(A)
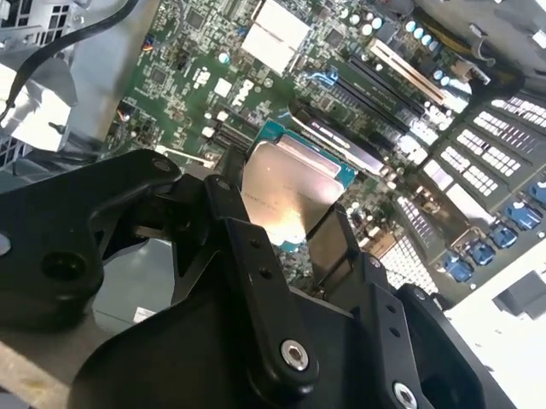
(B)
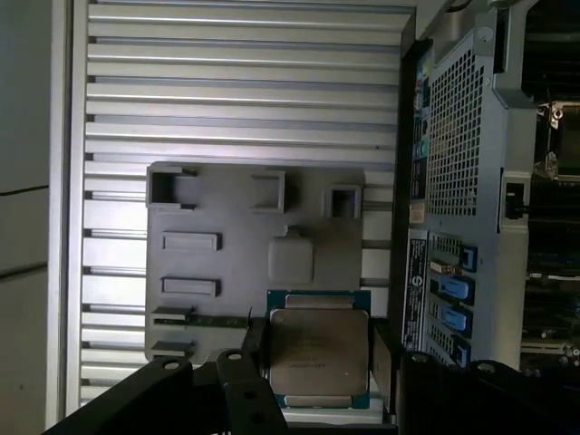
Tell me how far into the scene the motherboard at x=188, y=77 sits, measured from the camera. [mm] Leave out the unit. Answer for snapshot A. 305
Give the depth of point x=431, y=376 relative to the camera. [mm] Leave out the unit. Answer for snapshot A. 93
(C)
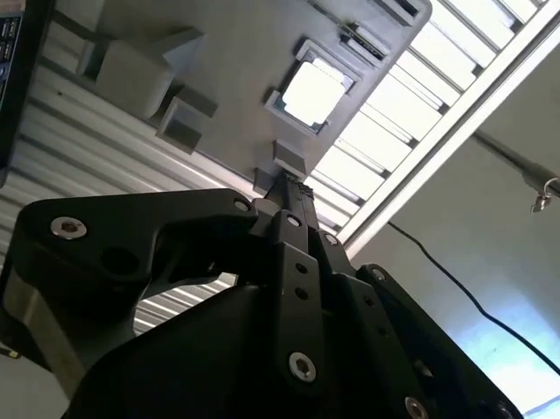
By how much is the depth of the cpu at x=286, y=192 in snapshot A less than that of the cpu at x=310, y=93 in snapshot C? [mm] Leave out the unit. 149
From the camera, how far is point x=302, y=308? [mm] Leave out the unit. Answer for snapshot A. 84
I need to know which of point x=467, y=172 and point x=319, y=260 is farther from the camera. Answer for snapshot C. point x=467, y=172
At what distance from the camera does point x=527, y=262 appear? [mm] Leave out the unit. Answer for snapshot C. 1513
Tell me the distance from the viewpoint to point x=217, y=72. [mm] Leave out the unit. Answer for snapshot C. 294
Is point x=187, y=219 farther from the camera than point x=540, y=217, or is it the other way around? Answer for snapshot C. point x=540, y=217
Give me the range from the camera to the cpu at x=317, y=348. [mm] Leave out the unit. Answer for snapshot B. 155
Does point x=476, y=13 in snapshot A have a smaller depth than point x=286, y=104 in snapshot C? Yes
